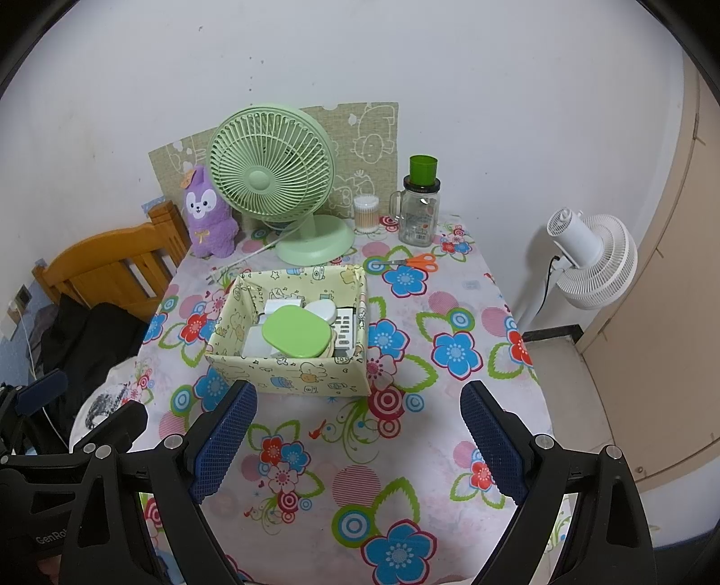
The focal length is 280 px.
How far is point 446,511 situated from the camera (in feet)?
0.82

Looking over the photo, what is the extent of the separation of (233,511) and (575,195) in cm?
106.5

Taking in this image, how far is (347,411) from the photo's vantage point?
1.140 ft

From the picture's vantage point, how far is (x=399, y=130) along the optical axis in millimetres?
502

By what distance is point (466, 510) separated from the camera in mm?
246

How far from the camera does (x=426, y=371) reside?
0.38 metres

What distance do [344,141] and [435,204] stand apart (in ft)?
0.79

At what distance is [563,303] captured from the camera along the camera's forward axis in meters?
1.02

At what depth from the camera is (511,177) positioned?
1.895ft

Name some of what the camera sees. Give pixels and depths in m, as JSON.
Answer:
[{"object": "pale-yellow cartoon-print box", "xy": [288, 374], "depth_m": 0.306}, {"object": "green oval lid", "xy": [297, 333], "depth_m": 0.357}]

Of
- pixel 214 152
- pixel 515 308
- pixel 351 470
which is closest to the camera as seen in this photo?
pixel 351 470

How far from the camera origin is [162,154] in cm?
46.7

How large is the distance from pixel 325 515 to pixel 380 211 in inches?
24.66

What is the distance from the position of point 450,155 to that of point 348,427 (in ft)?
1.95

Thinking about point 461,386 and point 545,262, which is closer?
point 461,386

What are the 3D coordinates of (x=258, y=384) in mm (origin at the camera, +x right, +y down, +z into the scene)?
(-130, 101, 340)

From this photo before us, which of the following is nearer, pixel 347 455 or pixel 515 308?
pixel 347 455

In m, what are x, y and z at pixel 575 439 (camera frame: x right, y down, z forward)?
(0.978, 0.592, 0.851)
